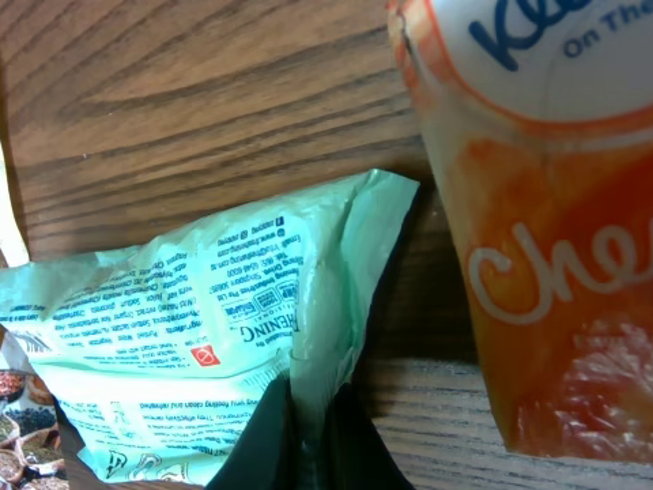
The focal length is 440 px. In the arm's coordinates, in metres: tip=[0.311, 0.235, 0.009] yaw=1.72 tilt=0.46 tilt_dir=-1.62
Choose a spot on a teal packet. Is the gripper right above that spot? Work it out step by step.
Teal packet: pixel (161, 327)
Spot straight below the gripper: (317, 405)
Offset right in the image ≈ -0.043 m
Offset up in the image ≈ 0.009 m
Image right, in the arm's axes = (cos(yaw), sin(yaw)) = (cos(1.72), sin(1.72)) = (-0.149, 0.989)
Image up, in the arm's axes = (-sin(yaw), cos(yaw)) = (-0.989, -0.149)
Move = offset right × image right + offset up × image up = -0.043 × (-0.149, 0.989) + 0.009 × (-0.989, -0.149) = (-0.002, -0.044) m
Target = tip + move = (0.311, 0.235) + (-0.002, -0.044) = (0.309, 0.191) m
Distance to move = √((-0.002)² + (-0.044)²) = 0.044 m
Lined up (within 0.02 m)? 0.044 ≥ 0.02, so no
